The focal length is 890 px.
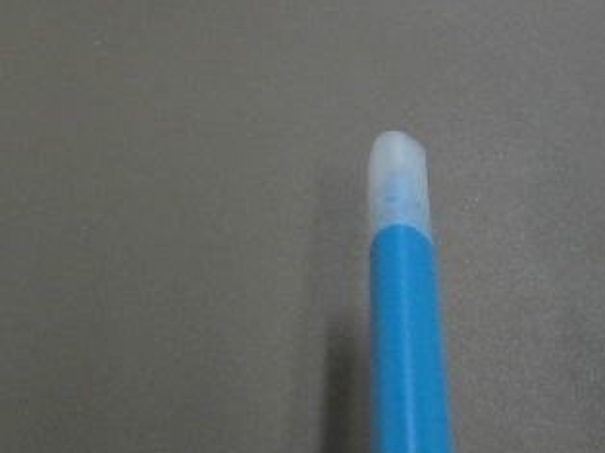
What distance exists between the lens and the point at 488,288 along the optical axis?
0.870ft

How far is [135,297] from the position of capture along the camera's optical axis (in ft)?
0.877

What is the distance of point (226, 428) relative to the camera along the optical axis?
0.241 metres

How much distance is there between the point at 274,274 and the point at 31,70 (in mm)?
134

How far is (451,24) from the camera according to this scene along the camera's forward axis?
1.124 ft

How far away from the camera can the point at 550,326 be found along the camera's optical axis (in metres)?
0.256

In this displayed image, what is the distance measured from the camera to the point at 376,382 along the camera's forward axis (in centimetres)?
19.2

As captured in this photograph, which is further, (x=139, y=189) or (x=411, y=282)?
(x=139, y=189)

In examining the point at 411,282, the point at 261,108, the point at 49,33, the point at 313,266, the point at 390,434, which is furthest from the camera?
the point at 49,33

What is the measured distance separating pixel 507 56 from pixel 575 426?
5.86 inches

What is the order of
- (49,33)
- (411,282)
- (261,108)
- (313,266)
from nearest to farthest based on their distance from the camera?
(411,282), (313,266), (261,108), (49,33)

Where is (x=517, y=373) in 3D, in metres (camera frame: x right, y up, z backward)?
(0.059, -0.040, -0.247)

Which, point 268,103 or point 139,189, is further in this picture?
point 268,103

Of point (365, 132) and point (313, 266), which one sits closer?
point (313, 266)

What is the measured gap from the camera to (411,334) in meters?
0.195

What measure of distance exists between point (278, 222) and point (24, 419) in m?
0.093

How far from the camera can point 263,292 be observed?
0.267 m

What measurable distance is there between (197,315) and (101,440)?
0.143 feet

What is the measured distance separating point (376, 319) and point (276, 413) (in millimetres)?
54

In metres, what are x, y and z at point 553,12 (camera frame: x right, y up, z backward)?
(0.100, 0.085, -0.345)

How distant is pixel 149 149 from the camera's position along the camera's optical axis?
12.03 inches

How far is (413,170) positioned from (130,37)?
6.17 inches

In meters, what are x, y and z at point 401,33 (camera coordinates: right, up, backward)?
(0.039, 0.075, -0.340)
